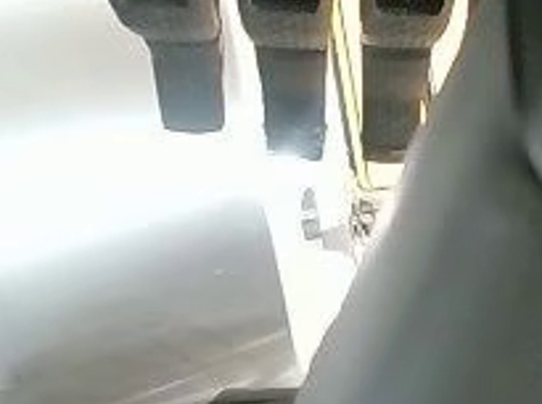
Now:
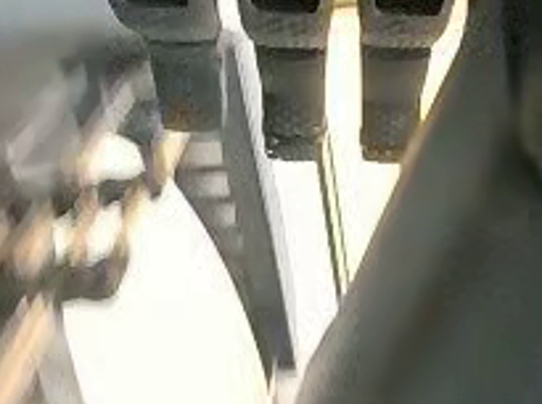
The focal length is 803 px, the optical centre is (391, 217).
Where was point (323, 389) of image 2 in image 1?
on the gripper
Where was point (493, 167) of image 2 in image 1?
on the gripper
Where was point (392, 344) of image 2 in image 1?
on the gripper
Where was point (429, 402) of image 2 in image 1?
on the gripper
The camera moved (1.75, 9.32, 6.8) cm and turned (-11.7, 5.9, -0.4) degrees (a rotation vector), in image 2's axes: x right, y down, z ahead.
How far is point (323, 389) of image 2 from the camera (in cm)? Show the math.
Match in image 1: it moves with the camera, so can't triangulate
Estimated depth ≈ 7.0 cm
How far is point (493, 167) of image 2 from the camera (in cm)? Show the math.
Match in image 1: it moves with the camera, so can't triangulate
Estimated depth ≈ 5.5 cm
